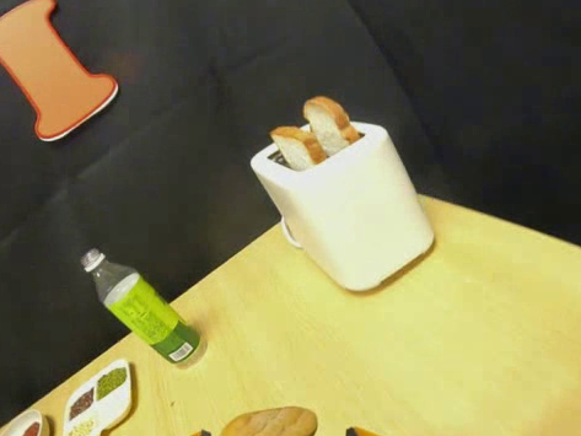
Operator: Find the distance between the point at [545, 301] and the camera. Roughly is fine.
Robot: 28 centimetres
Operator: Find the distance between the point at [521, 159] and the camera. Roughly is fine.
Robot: 64 centimetres
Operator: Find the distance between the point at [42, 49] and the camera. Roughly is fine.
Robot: 51 centimetres
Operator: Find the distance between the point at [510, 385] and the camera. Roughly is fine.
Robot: 24 centimetres
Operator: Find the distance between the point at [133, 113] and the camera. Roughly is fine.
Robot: 60 centimetres
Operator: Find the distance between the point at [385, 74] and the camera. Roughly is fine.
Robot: 74 centimetres
